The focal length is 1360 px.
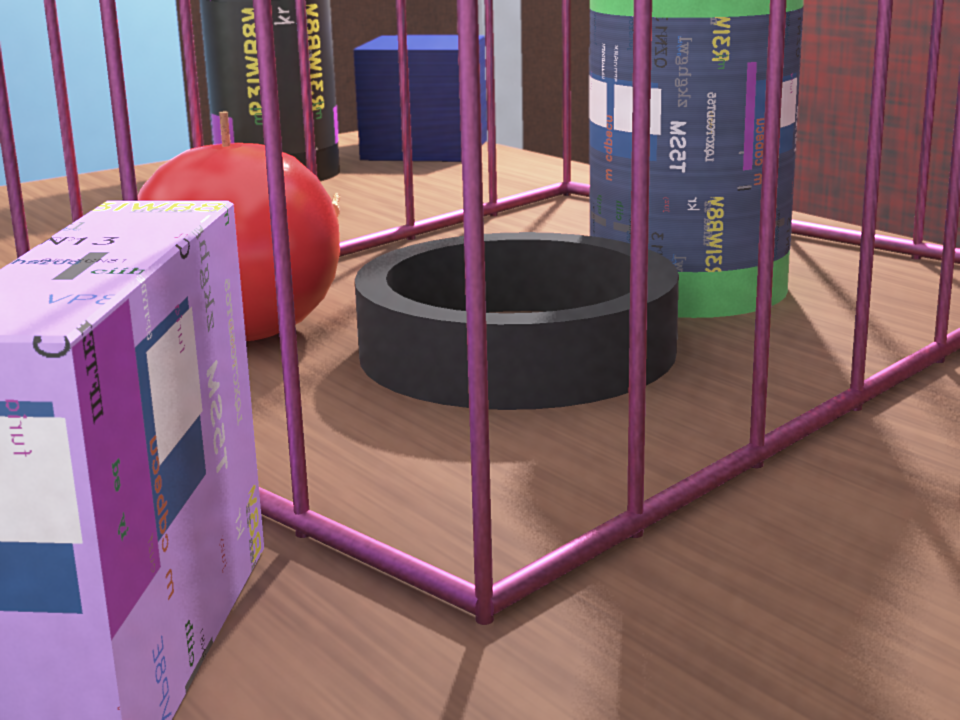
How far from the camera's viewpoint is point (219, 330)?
255 mm

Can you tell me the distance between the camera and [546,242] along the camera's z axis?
0.431 meters

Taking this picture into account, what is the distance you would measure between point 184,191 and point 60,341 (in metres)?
0.208

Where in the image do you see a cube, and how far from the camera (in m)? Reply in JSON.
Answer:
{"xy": [425, 95], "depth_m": 0.657}

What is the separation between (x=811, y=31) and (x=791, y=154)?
1.224 ft

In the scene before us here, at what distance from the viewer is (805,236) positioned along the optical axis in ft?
1.701

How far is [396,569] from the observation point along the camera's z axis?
27.2 centimetres

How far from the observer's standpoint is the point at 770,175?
298 mm

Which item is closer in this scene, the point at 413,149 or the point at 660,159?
the point at 660,159

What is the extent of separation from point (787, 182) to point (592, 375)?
11.4cm

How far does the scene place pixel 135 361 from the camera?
212 millimetres

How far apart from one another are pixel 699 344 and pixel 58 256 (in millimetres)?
225

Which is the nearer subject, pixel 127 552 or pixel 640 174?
pixel 127 552

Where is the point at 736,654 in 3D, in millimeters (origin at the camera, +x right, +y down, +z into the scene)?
(47, 54, 247)

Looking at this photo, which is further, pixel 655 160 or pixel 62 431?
pixel 655 160

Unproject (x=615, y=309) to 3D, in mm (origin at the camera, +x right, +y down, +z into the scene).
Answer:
(36, -13, 362)

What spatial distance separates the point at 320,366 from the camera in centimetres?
39.6

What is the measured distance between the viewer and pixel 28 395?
191mm
